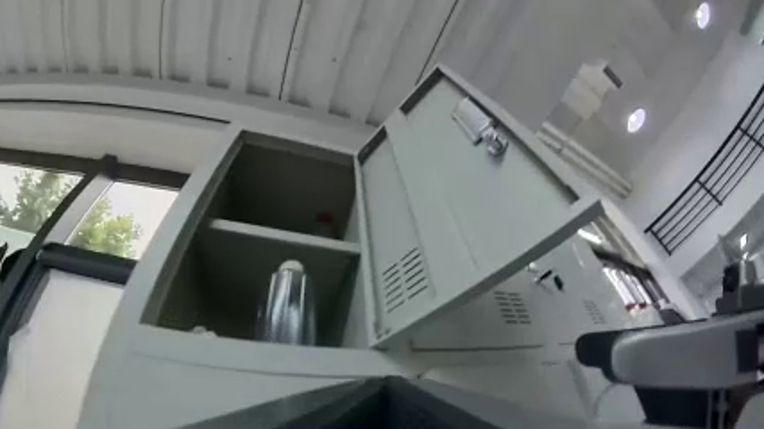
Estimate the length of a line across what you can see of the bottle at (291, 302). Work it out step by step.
Actual size ≈ 6.7 cm
Edge pixels: (265, 302), (314, 302)
Apparent size = 314 - 265 = 49 px
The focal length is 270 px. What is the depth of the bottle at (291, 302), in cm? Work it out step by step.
Depth = focal length * actual size / apparent size = 270 * 6.7 / 49 = 36.9 cm
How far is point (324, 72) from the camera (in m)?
1.307
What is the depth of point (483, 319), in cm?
37.9
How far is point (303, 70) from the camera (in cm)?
128.2
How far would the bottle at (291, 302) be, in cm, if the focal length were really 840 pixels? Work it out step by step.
Depth = focal length * actual size / apparent size = 840 * 6.7 / 49 = 114.9 cm
